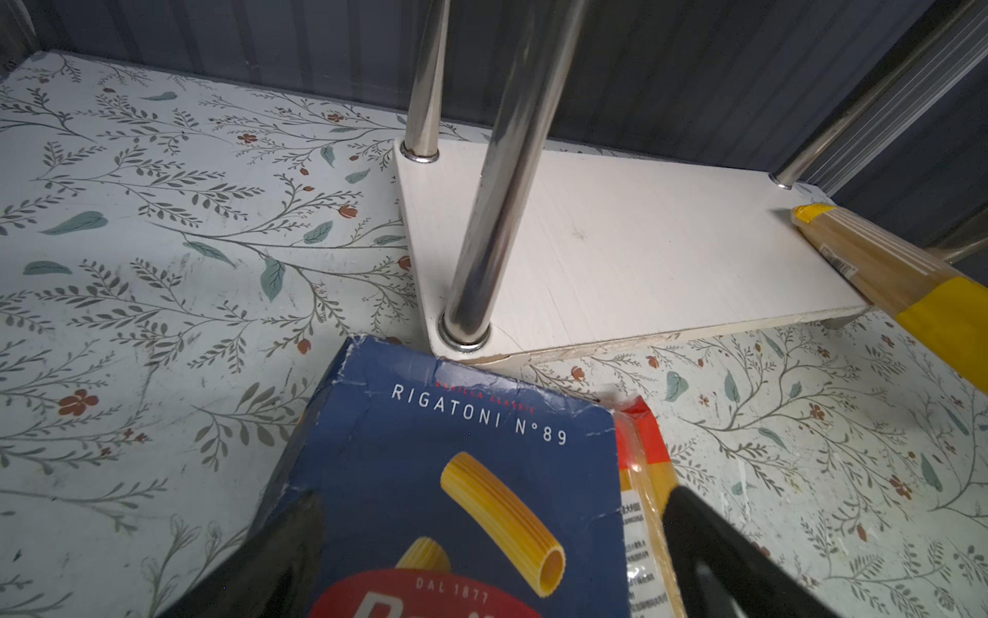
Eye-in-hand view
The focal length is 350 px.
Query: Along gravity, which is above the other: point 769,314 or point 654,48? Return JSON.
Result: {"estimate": "point 654,48"}
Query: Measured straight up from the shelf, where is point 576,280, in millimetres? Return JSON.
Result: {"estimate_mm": 65}
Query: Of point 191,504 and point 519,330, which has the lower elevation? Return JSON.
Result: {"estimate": "point 191,504"}
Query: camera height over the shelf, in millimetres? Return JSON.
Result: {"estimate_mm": 224}
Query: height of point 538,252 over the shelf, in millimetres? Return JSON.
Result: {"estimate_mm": 64}
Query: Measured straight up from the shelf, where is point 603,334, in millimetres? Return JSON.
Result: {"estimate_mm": 65}
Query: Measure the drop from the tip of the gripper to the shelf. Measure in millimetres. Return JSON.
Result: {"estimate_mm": 121}
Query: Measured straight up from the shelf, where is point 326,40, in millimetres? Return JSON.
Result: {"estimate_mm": 39}
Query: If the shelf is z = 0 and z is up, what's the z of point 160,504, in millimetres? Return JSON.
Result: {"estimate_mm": 0}
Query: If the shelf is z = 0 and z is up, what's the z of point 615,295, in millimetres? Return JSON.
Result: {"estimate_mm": 65}
